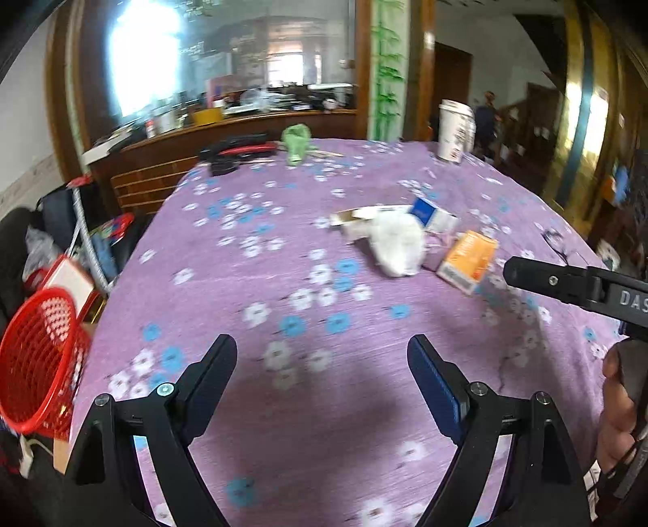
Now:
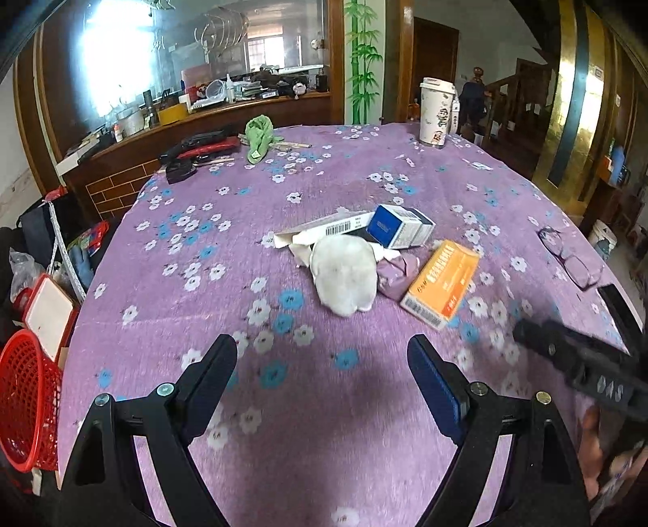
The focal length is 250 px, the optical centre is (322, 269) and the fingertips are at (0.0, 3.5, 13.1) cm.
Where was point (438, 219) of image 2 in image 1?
[459, 218]
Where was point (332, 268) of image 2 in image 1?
[390, 233]
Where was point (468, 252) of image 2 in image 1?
[487, 239]
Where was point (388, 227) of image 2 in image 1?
[424, 213]
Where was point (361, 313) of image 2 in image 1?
[409, 277]
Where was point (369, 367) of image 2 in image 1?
[419, 317]
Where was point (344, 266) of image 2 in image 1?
[400, 231]
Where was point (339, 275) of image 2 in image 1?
[397, 238]
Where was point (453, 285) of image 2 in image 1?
[478, 260]
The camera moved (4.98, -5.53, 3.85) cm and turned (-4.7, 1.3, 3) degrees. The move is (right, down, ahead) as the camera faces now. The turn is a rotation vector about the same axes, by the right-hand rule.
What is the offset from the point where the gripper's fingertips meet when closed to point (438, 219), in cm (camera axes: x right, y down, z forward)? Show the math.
Same point in image 1: (459, 218)
Lens distortion: too large to triangulate
Depth ≈ 31.8 cm
Right of the camera ≈ 16.2 cm
Down from the camera ≈ -7.0 cm
From the fingertips = (right, down, depth) - fingertips = (16.2, -7.0, 31.8) - (0.0, 3.5, 13.1) = (16.2, -10.5, 18.7) cm
Is that point where the fingertips would close? no
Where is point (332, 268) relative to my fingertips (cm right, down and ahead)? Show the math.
Same point in image 1: (390, 233)
Lens distortion: small
Corrected for the turn = (390, 233) rotated by (4.7, -1.3, -3) degrees = (382, 209)
Disparity in y = 209 - 268 = -59 px
Pixels from centre = 209 - 269 = -60 px
Depth = (focal length · move down - pixels from centre · move ahead) / disparity = (250 · (-5.53) - (-60) · 3.85) / (-59) = (-1382.5 - (-231)) / (-59) = -1151.5 / (-59) = 19.5 cm
Right of the camera = (x - centre x) · depth / focal length = (332 - 322) · 19.5 / 250 = 0.8 cm
Down from the camera = (y - centre y) · depth / focal length = (268 - 269) · 19.5 / 250 = -0.1 cm
From the fingertips = (right, down, depth) - fingertips = (0.8, -0.1, 19.5) - (0.0, 3.5, 13.1) = (0.8, -3.6, 6.4) cm
Is that point where the fingertips would close? no
